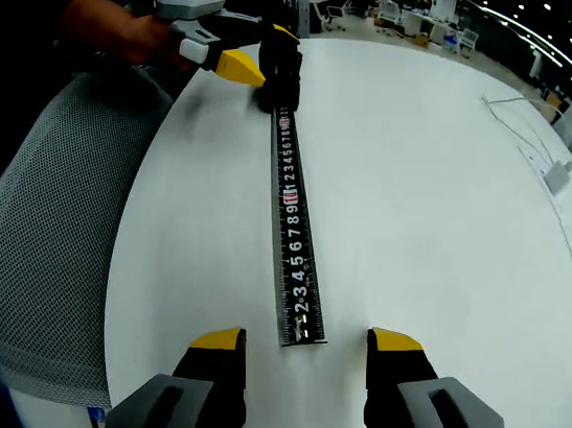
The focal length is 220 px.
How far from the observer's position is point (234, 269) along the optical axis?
144mm

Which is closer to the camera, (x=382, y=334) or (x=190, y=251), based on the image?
(x=382, y=334)

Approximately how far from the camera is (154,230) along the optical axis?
0.17 metres

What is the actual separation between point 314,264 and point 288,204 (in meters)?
0.05

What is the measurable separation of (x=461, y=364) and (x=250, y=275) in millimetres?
164

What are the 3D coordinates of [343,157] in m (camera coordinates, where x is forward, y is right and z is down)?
(0.184, 0.049, -0.050)

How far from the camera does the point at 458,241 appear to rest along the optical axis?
13.4 cm

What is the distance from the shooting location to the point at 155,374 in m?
0.11

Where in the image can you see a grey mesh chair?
(42,267)

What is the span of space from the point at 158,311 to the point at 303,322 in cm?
10.7

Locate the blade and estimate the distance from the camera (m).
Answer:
(293,217), 0.147 m

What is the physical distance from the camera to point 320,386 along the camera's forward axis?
101mm

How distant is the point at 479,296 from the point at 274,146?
0.21 m

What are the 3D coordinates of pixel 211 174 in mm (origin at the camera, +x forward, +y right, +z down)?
(190, -67, -35)

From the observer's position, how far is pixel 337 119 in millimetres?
212

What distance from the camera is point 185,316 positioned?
0.426ft

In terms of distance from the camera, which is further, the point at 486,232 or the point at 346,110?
the point at 346,110

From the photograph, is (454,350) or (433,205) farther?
(433,205)

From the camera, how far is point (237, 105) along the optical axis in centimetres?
24.3
